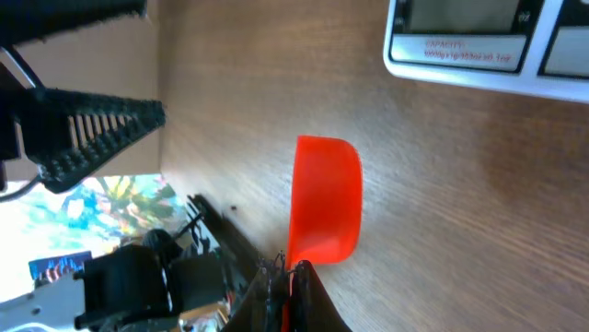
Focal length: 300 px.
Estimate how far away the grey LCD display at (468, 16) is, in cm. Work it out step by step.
Real span: about 4.7 cm
Endpoints: (410, 16), (513, 16)
Span in the image = 513 - 410 = 103 px
Distance = focal length * real span / span in the image = 300 * 4.7 / 103 = 13.7 cm
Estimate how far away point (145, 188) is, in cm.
225.1
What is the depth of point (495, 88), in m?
0.13
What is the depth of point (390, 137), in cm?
19.2
